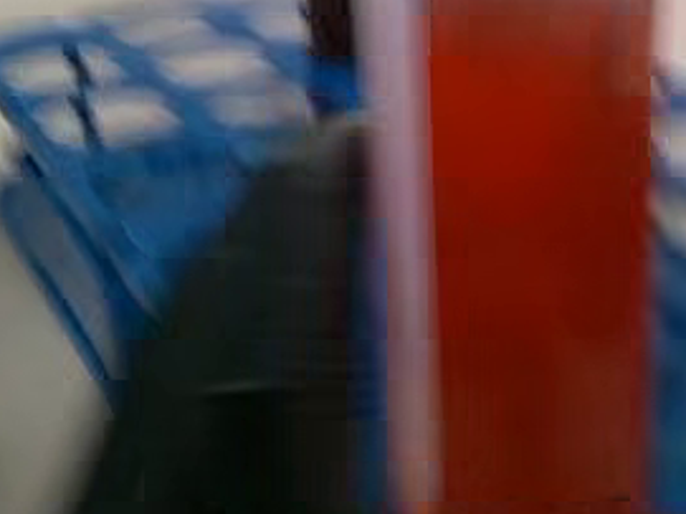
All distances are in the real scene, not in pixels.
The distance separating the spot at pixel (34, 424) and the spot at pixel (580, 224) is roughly 13.9 cm.
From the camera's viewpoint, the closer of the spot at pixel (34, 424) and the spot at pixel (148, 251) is the spot at pixel (148, 251).
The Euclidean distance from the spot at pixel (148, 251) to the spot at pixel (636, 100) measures 9.6 cm.
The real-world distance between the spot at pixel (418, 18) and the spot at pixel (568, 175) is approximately 2.1 cm.
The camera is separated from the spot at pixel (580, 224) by 9.7 cm.
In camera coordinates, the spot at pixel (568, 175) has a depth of 9.4 cm.
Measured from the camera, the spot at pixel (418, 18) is 8.9 cm away.
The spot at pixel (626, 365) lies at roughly 10.4 cm from the camera.
